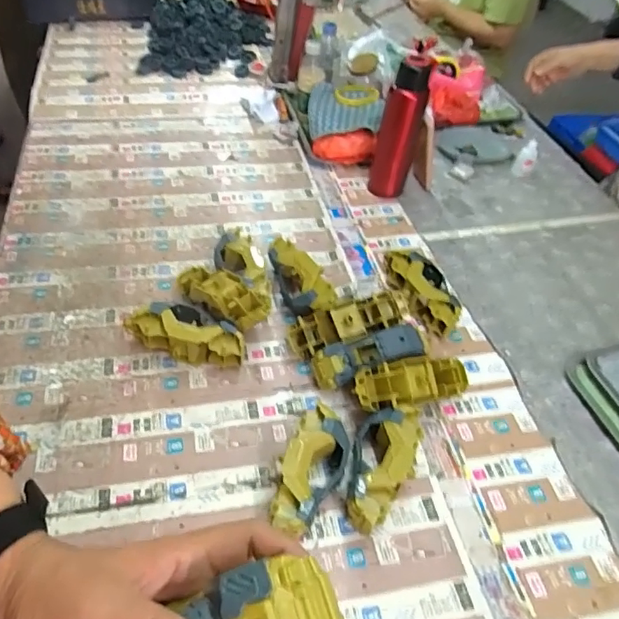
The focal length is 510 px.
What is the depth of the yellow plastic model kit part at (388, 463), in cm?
61.2
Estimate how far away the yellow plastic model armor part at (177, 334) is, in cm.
72.8
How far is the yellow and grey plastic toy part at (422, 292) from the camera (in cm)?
82.7
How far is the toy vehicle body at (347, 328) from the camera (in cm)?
73.2
